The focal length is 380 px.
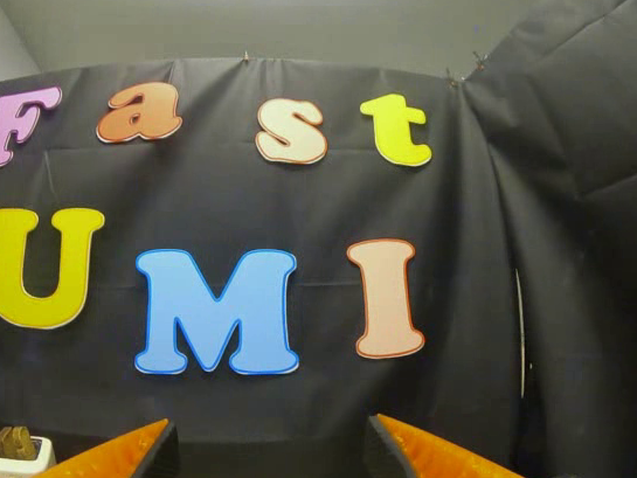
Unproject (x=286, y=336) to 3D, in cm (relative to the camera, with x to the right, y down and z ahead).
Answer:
(-6.7, 24.5, 81.3)

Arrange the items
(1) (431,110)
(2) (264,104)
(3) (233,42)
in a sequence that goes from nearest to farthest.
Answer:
(2) (264,104) → (1) (431,110) → (3) (233,42)

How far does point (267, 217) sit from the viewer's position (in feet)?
3.002

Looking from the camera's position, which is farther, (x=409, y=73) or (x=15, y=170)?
(x=409, y=73)

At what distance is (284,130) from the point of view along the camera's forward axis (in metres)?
1.035

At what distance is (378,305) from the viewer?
0.872 m

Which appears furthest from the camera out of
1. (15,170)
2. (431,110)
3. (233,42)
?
(233,42)

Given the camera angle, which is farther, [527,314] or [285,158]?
[285,158]

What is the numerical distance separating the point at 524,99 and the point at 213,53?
2092 mm

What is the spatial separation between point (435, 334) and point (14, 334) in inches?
40.01

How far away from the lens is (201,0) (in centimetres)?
181.3

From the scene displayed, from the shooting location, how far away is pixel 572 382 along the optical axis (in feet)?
2.137

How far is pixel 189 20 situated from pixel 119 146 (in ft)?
5.812

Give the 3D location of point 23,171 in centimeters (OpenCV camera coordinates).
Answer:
(-76.1, -22.3, 75.4)

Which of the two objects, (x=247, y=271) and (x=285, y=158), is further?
(x=285, y=158)

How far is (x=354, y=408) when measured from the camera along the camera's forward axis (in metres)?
0.765

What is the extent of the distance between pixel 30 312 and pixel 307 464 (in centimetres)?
74.3

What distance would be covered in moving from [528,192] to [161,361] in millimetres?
1082

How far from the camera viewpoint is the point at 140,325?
0.742 m

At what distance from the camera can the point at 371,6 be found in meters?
1.877

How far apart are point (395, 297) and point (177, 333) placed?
0.519 meters

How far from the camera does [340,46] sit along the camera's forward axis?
222.8 cm

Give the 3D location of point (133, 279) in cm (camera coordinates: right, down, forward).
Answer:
(-41.6, 10.2, 77.6)
